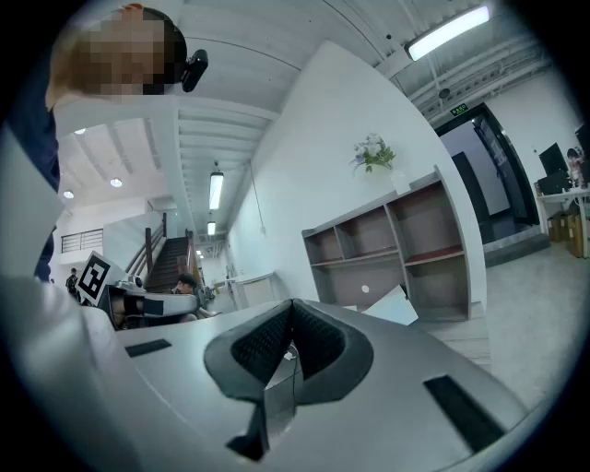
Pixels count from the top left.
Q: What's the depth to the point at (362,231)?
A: About 774mm.
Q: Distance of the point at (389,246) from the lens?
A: About 650mm.
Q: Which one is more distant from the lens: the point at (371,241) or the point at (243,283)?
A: The point at (243,283).
